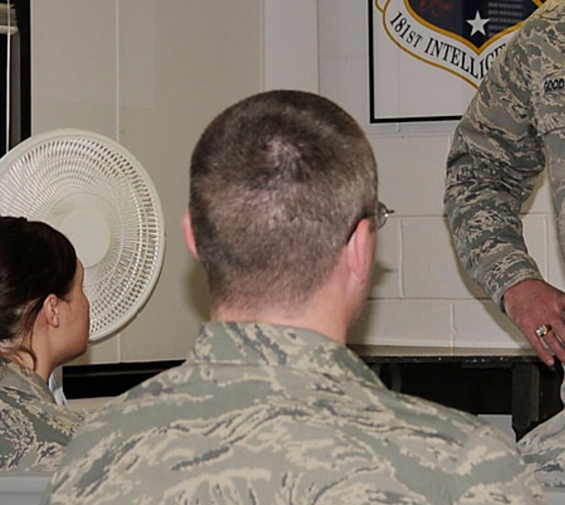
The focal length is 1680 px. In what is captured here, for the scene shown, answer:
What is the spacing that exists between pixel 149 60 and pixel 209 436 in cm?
372

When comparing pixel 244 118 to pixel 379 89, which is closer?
pixel 244 118

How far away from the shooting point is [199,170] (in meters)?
1.68

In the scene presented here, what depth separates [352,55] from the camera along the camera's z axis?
534 centimetres

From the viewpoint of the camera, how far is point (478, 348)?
5.10 metres

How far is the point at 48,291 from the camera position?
3053 mm

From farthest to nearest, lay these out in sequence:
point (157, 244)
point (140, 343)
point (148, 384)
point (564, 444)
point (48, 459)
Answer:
point (140, 343), point (157, 244), point (48, 459), point (564, 444), point (148, 384)

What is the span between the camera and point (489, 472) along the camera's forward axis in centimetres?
140

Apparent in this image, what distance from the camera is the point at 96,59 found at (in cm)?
494

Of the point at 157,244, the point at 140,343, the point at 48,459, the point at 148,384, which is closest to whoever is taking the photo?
the point at 148,384

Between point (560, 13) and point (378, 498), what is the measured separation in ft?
8.11

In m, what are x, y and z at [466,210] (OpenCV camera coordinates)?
(0.43, -0.10, 3.96)

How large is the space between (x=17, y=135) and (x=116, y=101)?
407 millimetres

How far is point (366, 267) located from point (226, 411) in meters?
0.24

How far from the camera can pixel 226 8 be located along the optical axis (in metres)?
5.36

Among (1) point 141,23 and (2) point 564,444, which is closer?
(2) point 564,444

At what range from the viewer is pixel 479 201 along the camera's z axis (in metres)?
3.96

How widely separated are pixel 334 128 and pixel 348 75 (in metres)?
3.71

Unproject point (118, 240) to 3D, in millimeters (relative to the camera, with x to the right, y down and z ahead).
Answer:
(-370, -27, 3790)

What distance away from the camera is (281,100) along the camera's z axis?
1.67 m

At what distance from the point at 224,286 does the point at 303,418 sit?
207 millimetres

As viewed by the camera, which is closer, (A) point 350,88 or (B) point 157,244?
(B) point 157,244

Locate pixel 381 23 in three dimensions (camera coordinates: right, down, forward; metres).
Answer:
(0.31, -0.71, 5.27)
